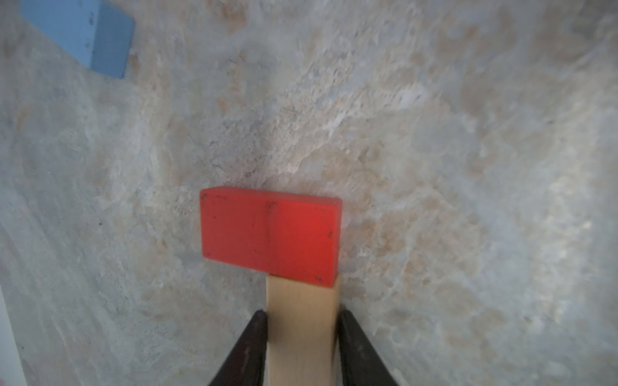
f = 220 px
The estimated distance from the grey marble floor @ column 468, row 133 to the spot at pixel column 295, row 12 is 76 millimetres.
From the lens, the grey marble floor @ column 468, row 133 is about 72 millimetres away.
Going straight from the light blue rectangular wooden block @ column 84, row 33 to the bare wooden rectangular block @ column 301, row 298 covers 150 millimetres.
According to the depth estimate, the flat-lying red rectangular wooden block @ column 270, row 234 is 85 millimetres from the camera.
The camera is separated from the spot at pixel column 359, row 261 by 90 millimetres.
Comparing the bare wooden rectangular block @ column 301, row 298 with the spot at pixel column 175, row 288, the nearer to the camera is the bare wooden rectangular block @ column 301, row 298.
